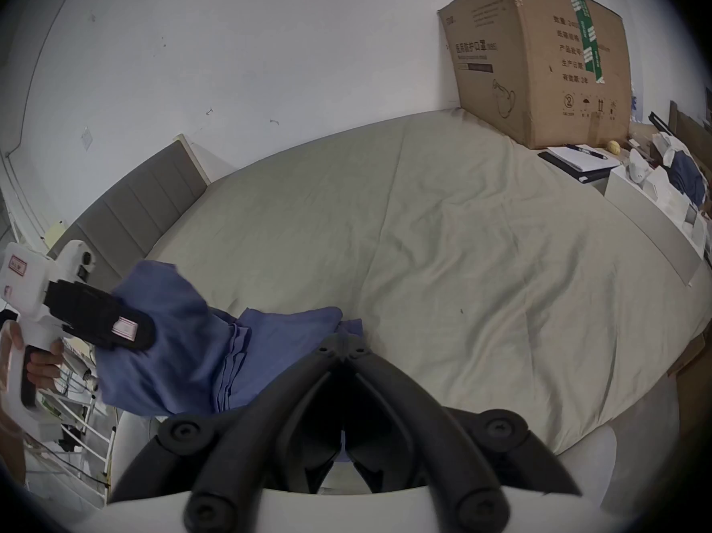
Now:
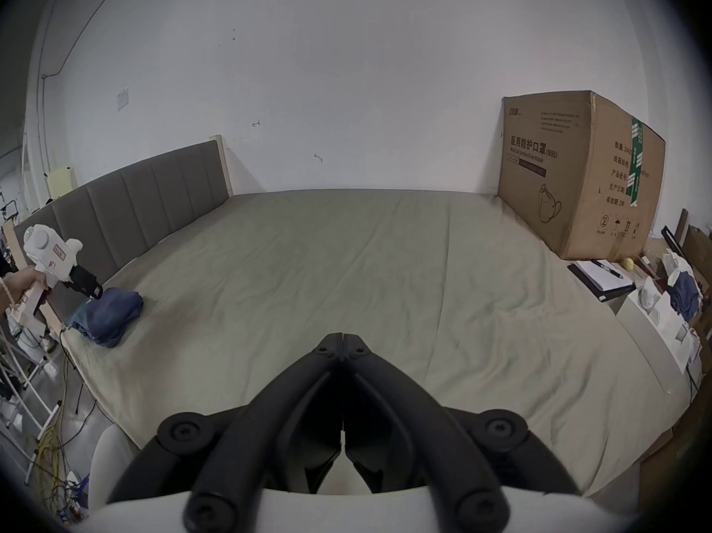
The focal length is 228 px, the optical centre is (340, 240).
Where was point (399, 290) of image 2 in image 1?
[344, 211]
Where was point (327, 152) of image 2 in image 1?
[280, 114]
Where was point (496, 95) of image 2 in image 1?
[429, 10]
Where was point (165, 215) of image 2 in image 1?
[152, 221]
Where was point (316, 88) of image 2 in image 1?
[251, 61]
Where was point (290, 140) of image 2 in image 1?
[244, 115]
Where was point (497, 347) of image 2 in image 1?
[447, 242]
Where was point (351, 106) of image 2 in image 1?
[288, 65]
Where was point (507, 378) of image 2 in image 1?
[461, 272]
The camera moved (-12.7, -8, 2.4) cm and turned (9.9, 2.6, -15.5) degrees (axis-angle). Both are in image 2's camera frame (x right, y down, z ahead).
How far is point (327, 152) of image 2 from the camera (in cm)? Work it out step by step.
In image 1: (280, 114)
Lens distortion: too large to triangulate
Estimated depth ≈ 107.8 cm
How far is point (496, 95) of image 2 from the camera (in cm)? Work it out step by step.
In image 1: (429, 10)
Lens distortion: too large to triangulate
Estimated depth ≈ 75.4 cm
